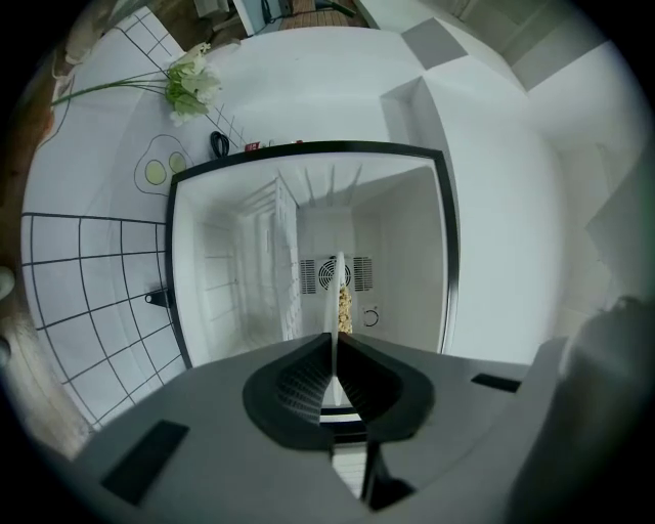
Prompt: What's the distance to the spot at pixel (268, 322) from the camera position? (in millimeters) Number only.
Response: 378

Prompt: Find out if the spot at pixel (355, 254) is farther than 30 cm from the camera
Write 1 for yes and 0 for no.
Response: 1

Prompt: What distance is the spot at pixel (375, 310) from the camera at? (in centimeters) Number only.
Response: 38.5

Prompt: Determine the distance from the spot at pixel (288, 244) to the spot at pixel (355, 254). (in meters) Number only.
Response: 0.178

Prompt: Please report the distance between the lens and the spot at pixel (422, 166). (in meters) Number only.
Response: 0.186

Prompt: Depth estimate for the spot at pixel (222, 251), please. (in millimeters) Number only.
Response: 296

